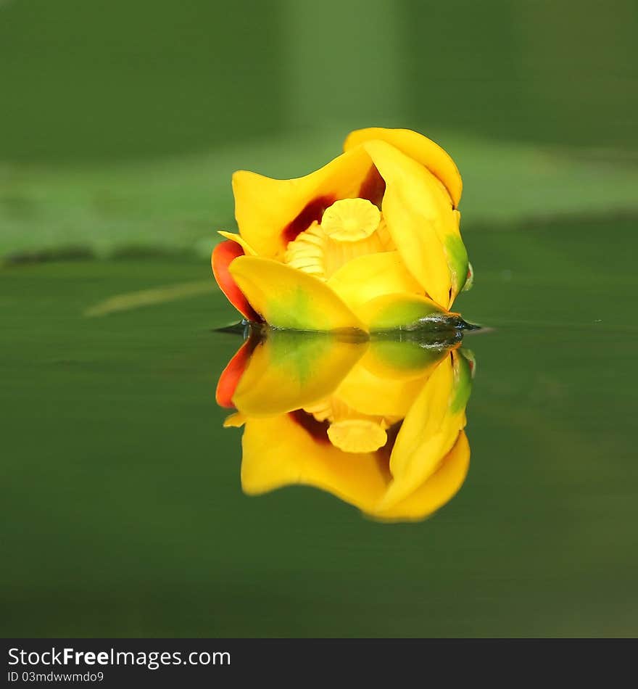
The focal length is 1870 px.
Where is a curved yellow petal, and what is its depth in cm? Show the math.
Location: (418, 219)
Endpoints: (385, 142), (450, 304)
Size in pixels = √((450 - 385)² + (304 - 142)²) = 175 px
Physical size ≈ 4.2 cm
Distance = focal length × physical size / size in pixels = 1870 × 4.2 / 175 = 44.9 cm
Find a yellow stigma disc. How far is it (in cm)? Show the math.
Location: (351, 220)
Endpoints: (321, 225), (380, 214)
Size in pixels = √((380 - 321)² + (225 - 214)²) = 60 px
Physical size ≈ 1.5 cm
Distance = focal length × physical size / size in pixels = 1870 × 1.5 / 60 = 46.8 cm
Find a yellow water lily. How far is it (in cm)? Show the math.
Location: (351, 241)
Endpoints: (214, 273), (457, 212)
Size in pixels = √((457 - 214)² + (273 - 212)²) = 251 px
Physical size ≈ 6.2 cm
Distance = focal length × physical size / size in pixels = 1870 × 6.2 / 251 = 46.2 cm
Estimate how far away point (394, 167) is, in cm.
45.1
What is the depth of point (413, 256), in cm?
44.9
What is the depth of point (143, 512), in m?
0.34
